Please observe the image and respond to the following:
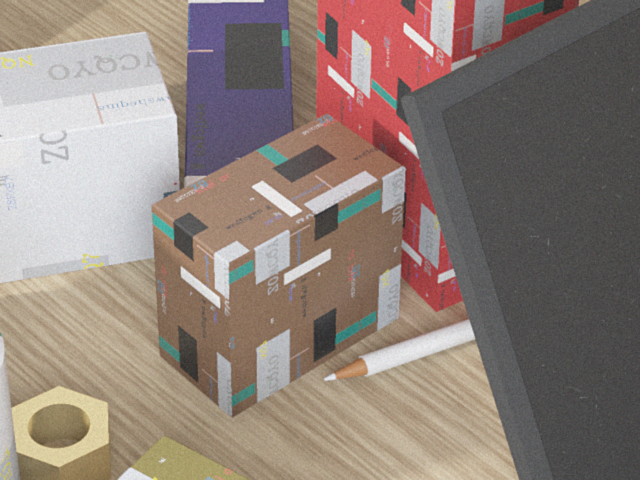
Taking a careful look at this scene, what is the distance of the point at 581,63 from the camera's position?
753mm

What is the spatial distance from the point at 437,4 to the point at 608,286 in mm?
132

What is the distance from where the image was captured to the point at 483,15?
0.816 m

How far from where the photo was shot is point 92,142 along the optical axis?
2.899 ft

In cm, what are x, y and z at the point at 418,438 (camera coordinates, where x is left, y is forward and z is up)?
(-4.0, 85.2, -8.0)

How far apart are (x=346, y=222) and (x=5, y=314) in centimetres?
16.4

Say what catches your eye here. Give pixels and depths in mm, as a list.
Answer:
- nut (59, 423): 843 mm

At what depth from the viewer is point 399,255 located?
881 millimetres

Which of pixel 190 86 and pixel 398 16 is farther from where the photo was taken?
pixel 190 86

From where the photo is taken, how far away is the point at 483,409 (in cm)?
86.5

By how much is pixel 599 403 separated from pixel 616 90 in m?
0.115

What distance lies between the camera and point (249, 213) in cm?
82.7

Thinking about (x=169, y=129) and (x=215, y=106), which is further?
(x=215, y=106)

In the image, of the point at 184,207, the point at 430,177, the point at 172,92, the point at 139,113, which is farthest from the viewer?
the point at 172,92

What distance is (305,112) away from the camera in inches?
40.03

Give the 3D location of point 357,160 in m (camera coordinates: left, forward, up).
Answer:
(-0.015, 0.853, 0.032)

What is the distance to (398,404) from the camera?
2.843 ft

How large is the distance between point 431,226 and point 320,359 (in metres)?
0.073
